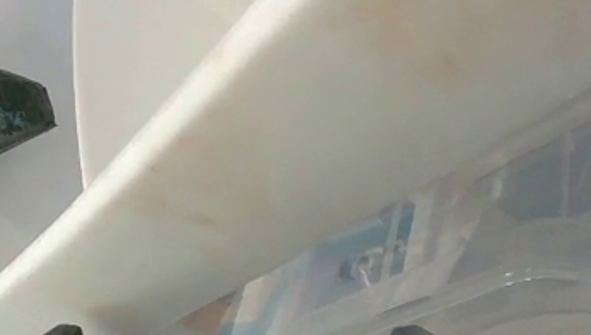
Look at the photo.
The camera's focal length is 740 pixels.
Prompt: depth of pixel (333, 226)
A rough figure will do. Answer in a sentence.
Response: Pixel (333, 226) lies at roughly 0.10 metres from the camera.

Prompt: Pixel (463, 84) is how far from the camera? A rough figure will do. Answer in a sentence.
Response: In this image, the depth of pixel (463, 84) is roughly 0.07 metres.

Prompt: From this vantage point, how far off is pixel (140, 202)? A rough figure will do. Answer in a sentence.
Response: The camera's distance to pixel (140, 202) comes out to 0.10 metres.

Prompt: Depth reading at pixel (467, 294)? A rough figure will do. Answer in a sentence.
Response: Pixel (467, 294) appears at a camera distance of 0.12 metres.

